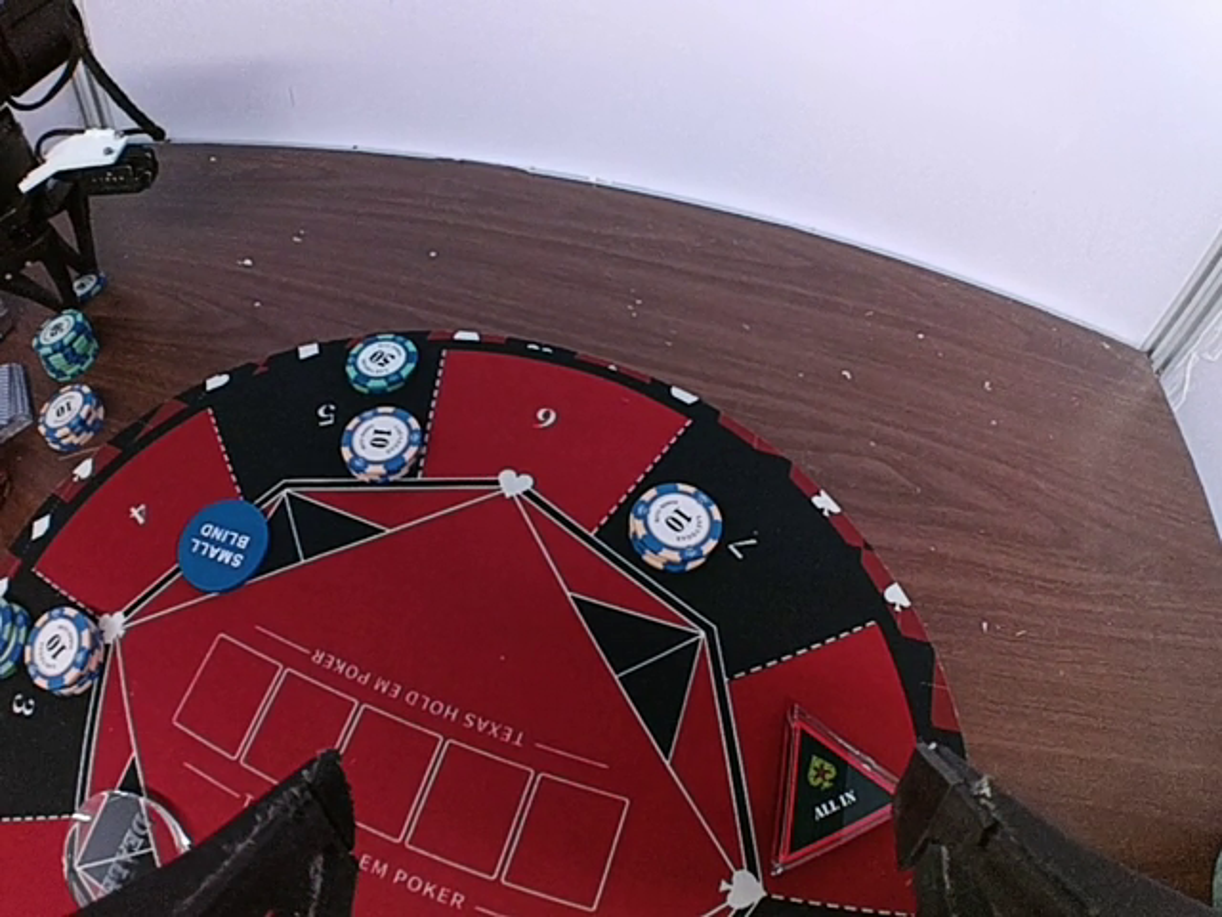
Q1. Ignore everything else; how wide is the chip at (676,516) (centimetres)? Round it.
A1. Around 4 centimetres.

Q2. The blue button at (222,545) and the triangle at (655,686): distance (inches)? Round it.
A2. Around 8 inches.

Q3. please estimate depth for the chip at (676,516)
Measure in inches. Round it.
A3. Around 11 inches.

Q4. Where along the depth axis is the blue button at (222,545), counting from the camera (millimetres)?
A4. Around 258 millimetres.

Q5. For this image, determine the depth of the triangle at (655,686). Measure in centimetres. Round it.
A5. Around 25 centimetres.

